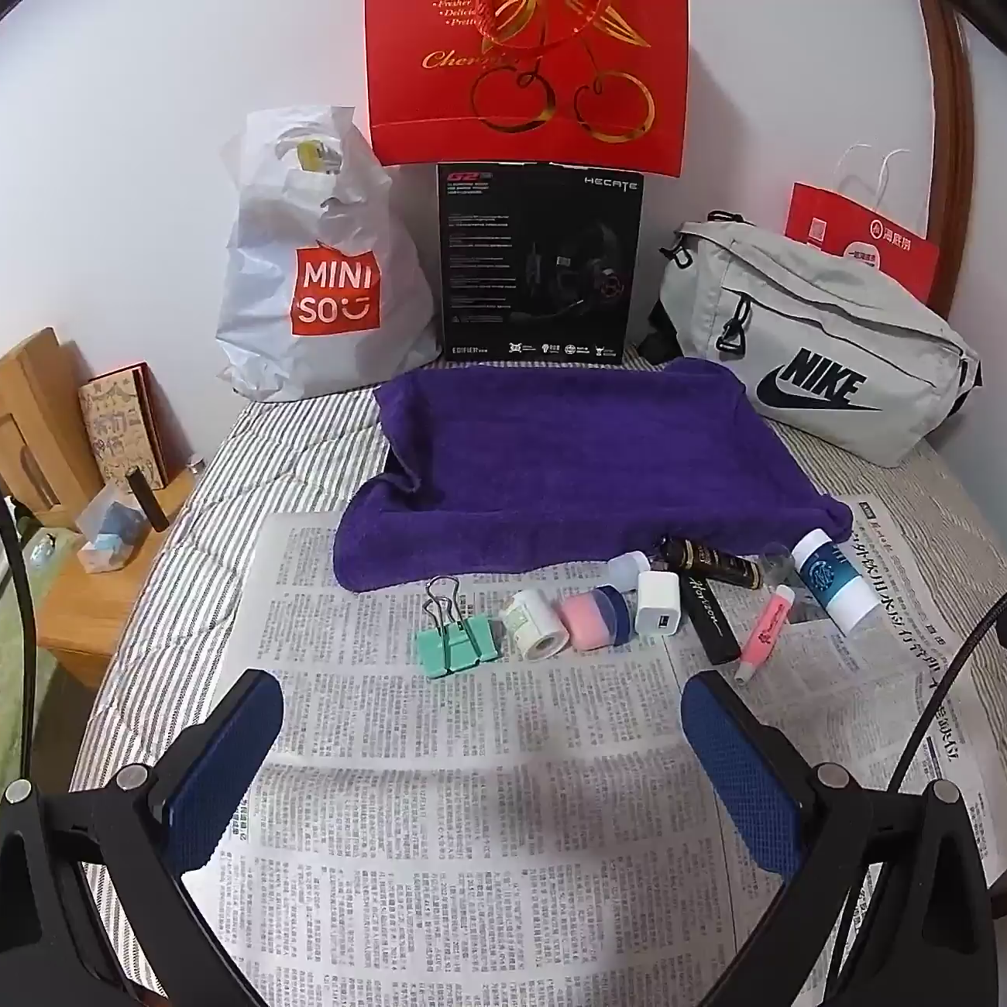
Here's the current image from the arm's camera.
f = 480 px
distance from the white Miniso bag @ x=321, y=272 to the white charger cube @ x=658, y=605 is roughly 39.2cm
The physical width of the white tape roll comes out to 2.9cm.
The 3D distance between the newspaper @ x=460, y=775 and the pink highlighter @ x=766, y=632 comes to 19.8cm.
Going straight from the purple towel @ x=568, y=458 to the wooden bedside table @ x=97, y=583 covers 65.1cm.
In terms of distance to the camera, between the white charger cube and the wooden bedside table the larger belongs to the wooden bedside table.
